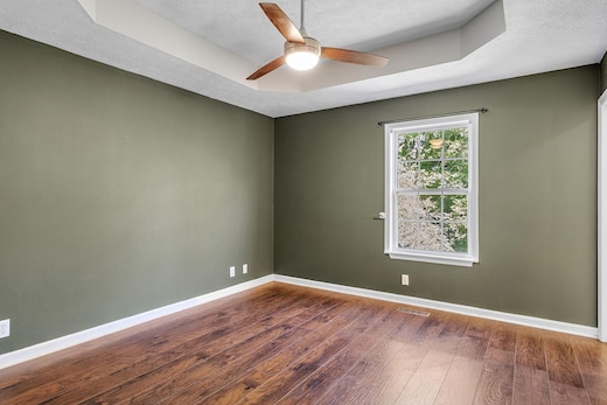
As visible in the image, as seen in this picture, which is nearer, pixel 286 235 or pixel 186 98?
pixel 186 98

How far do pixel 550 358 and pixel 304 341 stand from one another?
6.57 feet

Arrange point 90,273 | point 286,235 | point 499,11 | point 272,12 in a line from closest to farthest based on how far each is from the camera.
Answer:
1. point 272,12
2. point 499,11
3. point 90,273
4. point 286,235

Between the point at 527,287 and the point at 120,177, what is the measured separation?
423cm

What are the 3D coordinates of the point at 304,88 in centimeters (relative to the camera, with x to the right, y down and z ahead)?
(0, -135, 423)

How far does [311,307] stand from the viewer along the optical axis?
4193mm

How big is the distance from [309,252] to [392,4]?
10.8 feet

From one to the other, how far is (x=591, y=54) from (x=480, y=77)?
2.91ft

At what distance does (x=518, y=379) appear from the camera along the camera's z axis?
8.32 feet

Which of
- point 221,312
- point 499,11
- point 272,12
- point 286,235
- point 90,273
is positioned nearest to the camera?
point 272,12

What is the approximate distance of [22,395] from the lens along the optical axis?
89.9 inches

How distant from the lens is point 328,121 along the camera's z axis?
497 centimetres

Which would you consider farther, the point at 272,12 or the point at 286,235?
the point at 286,235

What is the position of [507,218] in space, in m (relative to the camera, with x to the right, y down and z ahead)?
(2.12, 0.17, 3.75)

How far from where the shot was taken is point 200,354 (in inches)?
115

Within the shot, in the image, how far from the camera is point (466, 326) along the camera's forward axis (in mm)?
3600

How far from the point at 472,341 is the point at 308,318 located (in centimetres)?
159

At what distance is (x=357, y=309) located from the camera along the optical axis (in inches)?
162

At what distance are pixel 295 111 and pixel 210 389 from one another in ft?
12.4

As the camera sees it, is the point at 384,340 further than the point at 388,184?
No

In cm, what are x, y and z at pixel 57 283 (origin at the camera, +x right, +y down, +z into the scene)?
(-210, 69, 300)

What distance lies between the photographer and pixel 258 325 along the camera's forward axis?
3.60 meters

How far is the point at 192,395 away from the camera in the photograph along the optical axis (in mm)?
2317
